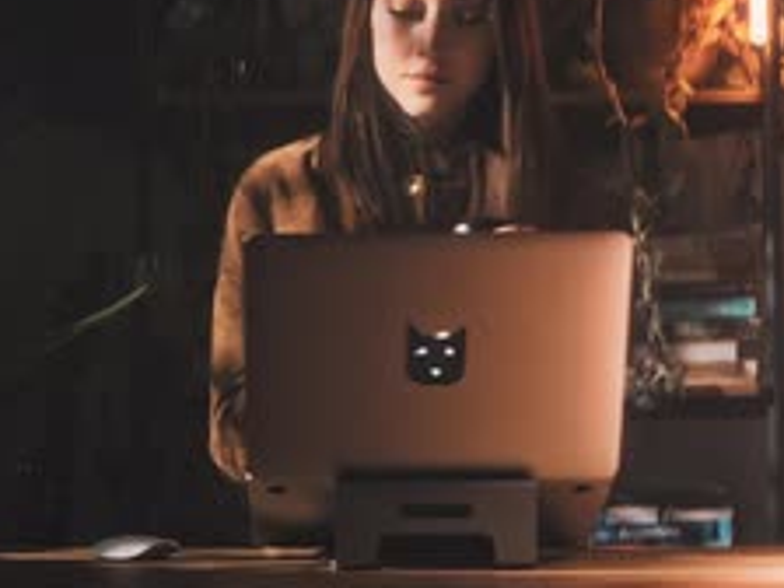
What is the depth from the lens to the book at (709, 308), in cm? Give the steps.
Edge pixels: (660, 308), (758, 308)
Physical size parallel to the image plane ≈ 17.3 cm
Size in pixels = 758 − 660 = 98 px
Focal length ≈ 1680 px
Distance = focal length × physical size ÷ size in pixels = 1680 × 17.3 ÷ 98 = 296.6 cm
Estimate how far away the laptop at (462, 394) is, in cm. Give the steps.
Edge pixels: (247, 387), (628, 389)
Physical size parallel to the image plane ≈ 34.0 cm
Size in pixels = √((628 − 247)² + (389 − 387)²) = 381 px
Distance = focal length × physical size ÷ size in pixels = 1680 × 34.0 ÷ 381 = 149.9 cm
